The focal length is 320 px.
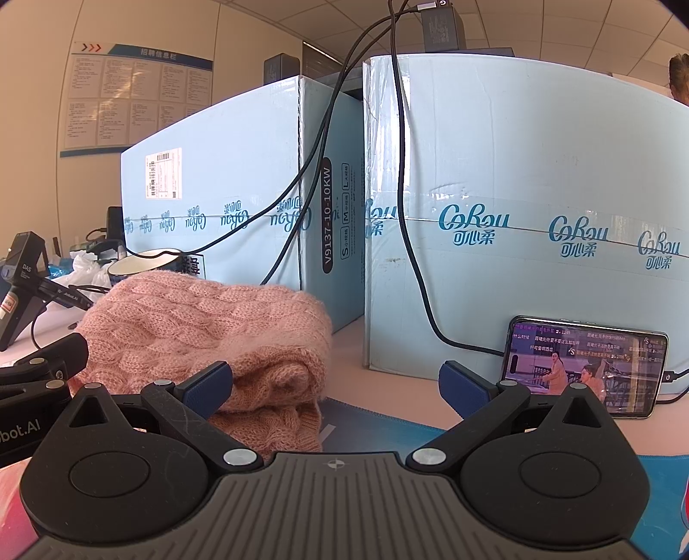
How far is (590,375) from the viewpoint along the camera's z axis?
18.6cm

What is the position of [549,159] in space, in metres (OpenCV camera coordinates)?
(0.158, -0.094, 0.183)

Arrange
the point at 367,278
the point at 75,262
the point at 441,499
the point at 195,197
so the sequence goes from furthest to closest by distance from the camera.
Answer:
the point at 75,262
the point at 195,197
the point at 367,278
the point at 441,499

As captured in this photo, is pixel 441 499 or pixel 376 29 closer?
pixel 441 499

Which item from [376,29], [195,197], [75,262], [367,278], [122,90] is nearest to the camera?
[367,278]

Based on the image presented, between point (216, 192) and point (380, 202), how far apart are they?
211mm

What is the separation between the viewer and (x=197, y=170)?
0.365 meters

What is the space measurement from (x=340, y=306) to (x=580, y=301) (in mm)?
253

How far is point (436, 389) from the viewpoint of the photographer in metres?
0.252

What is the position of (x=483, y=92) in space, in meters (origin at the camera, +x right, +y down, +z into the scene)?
(0.112, -0.145, 0.188)

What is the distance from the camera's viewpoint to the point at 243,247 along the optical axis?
345mm

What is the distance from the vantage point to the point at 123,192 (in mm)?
512

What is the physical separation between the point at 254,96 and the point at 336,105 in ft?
0.283

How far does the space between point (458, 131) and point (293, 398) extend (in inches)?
8.46

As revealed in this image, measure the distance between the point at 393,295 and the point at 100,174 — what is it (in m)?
1.985

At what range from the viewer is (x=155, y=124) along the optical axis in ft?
5.557

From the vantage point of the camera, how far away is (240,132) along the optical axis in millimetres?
306

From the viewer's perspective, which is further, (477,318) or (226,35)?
(226,35)

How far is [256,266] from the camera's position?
339mm

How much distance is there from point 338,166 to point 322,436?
0.255 m

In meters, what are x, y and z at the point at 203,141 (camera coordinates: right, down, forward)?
(-0.160, -0.180, 0.346)

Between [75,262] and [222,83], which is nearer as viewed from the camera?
[75,262]

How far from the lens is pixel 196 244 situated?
401mm
